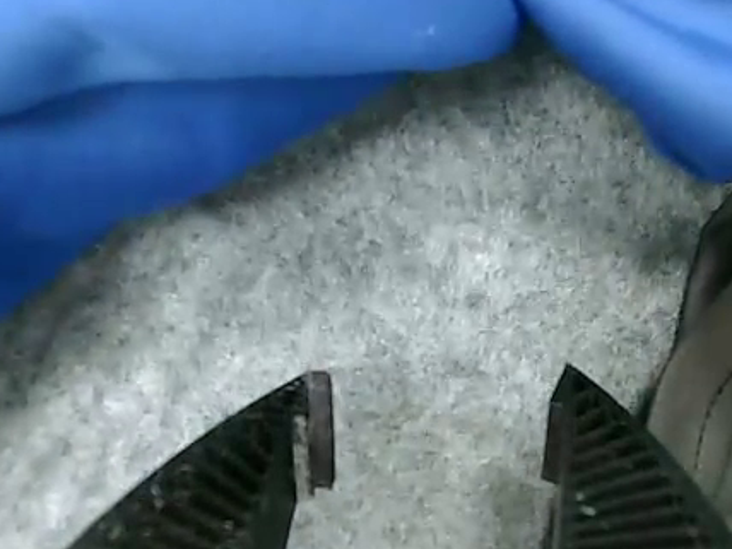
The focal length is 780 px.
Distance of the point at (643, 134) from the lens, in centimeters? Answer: 15.9 centimeters
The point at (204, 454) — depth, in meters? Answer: 0.107 meters
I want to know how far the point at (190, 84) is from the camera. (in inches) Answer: 3.9 inches
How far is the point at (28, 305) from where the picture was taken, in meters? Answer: 0.140 meters
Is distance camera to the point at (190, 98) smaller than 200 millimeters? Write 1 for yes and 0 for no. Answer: 1
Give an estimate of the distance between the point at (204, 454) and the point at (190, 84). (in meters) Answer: 0.050 meters
